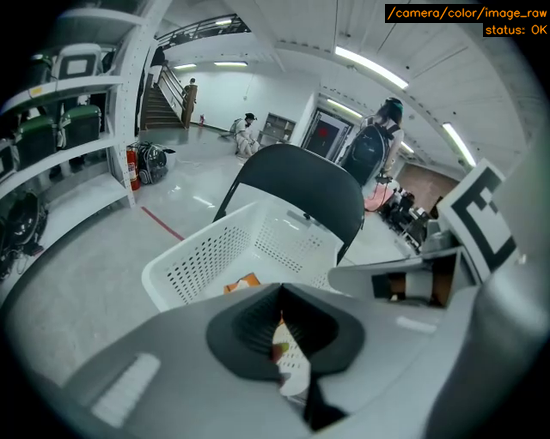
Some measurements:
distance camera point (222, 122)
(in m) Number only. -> 3.50
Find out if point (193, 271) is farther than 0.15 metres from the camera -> Yes.
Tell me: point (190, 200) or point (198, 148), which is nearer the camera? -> point (190, 200)
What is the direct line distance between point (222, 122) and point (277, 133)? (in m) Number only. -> 1.95
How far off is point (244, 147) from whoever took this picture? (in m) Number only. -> 2.82
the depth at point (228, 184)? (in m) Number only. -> 1.67
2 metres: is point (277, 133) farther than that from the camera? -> Yes.
